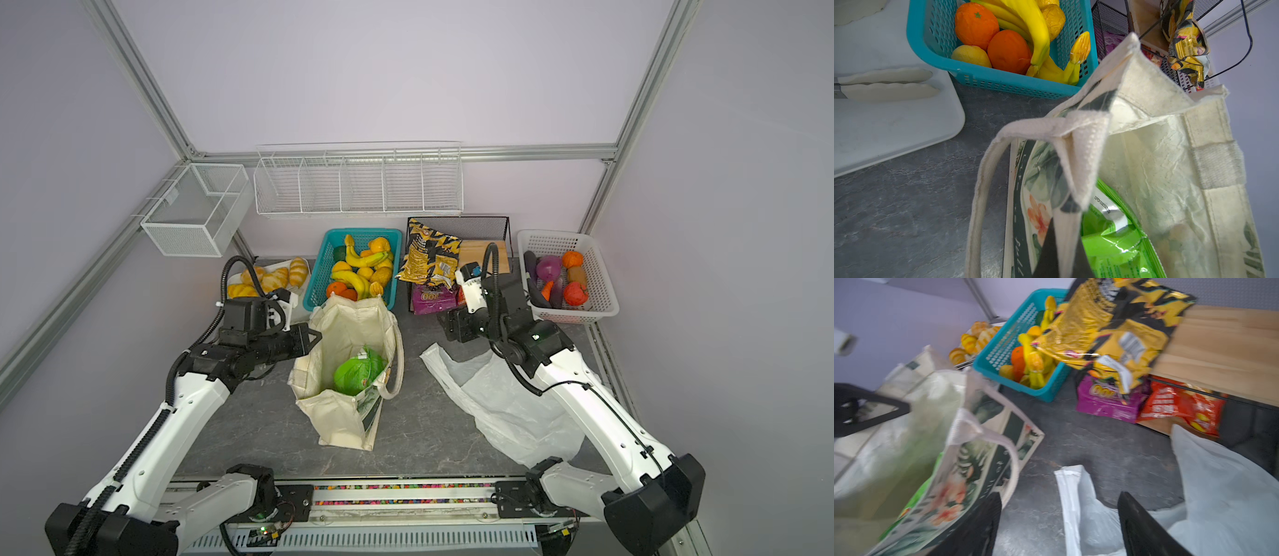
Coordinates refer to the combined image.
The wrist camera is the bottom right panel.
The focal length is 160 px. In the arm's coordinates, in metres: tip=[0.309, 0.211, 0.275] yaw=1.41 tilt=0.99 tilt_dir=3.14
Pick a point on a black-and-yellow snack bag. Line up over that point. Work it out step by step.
Black-and-yellow snack bag: at (1110, 326)
Spot straight below the gripper: (1088, 502)
Offset right in the image: about 0.068 m
Offset up in the image: about 0.206 m
Image right, in the arm's axes = (cos(yaw), sin(yaw)) = (cos(1.41), sin(1.41)) = (0.160, 0.987)
Image up, in the arm's axes = (-sin(yaw), cos(yaw)) = (-0.987, 0.160)
Move = offset right * image right + offset up * image up = 0.068 * (0.160, 0.987) + 0.206 * (-0.987, 0.160) = (-0.192, 0.100) m
Goal = tip + move = (0.309, 0.211) + (-0.192, 0.100) = (0.117, 0.311) m
Distance to move = sqrt((-0.192)^2 + 0.100^2) = 0.216 m
Lined up before moving (within 0.02 m)? 0.216 >= 0.02, so no
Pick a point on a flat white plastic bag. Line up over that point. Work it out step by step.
Flat white plastic bag: at (1231, 482)
Spot straight below the gripper: (1088, 502)
Offset right in the image: about 0.231 m
Offset up in the image: about 0.023 m
Image right, in the arm's axes = (cos(yaw), sin(yaw)) = (cos(1.41), sin(1.41)) = (0.160, 0.987)
Image up, in the arm's axes = (-sin(yaw), cos(yaw)) = (-0.987, 0.160)
Move = offset right * image right + offset up * image up = 0.231 * (0.160, 0.987) + 0.023 * (-0.987, 0.160) = (0.014, 0.232) m
Goal = tip + move = (0.309, 0.211) + (0.014, 0.232) = (0.323, 0.443) m
Distance to move = sqrt(0.014^2 + 0.232^2) = 0.232 m
Lined up before moving (within 0.02 m)? 0.232 >= 0.02, so no
